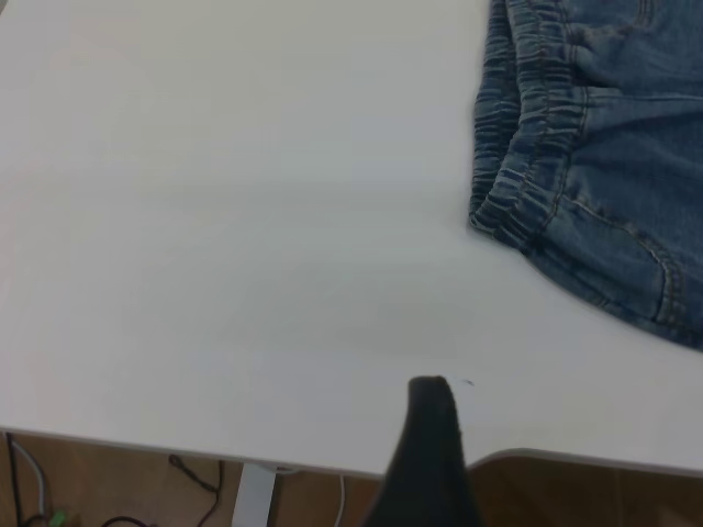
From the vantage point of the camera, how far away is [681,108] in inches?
18.72

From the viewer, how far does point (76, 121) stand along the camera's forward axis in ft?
1.69

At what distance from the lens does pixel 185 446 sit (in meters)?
0.38

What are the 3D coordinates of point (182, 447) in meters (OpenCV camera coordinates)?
(-0.098, 0.098, 0.375)

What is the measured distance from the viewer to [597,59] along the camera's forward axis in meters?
0.49

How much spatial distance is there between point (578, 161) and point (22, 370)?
1.220 feet

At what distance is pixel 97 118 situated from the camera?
20.38 inches

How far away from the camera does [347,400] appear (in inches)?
15.26

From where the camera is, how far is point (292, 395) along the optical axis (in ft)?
1.28

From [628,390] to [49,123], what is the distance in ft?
1.47

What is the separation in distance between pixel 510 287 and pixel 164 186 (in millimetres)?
250

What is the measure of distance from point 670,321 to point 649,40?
23.0 cm

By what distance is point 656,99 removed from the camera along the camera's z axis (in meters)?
0.48

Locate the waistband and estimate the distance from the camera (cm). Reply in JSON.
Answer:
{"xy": [516, 144], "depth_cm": 45.5}

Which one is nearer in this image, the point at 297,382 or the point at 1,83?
the point at 297,382

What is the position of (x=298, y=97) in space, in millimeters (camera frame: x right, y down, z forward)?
(-47, -135, 521)
